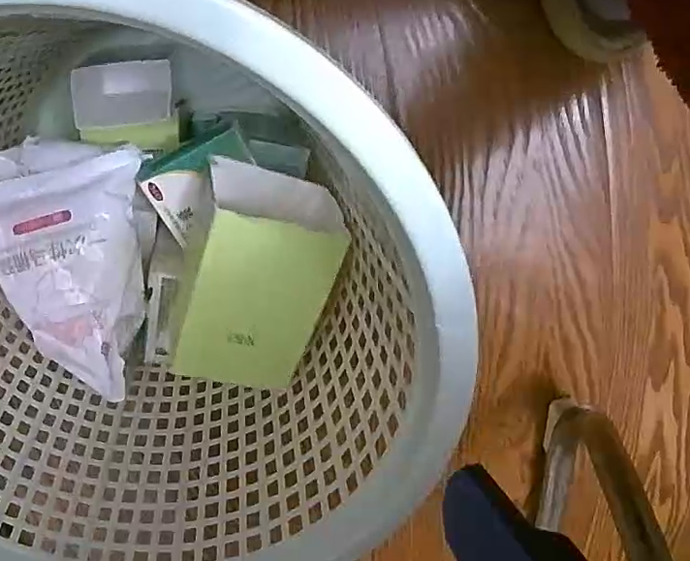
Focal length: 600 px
Weighing point (430, 166) against point (447, 334) for camera distance, the nearer is point (447, 334).
Between point (573, 57) and point (356, 229), the object deeper in the scene is point (573, 57).
From where the picture was taken, point (256, 162) is about 11.2 inches away.
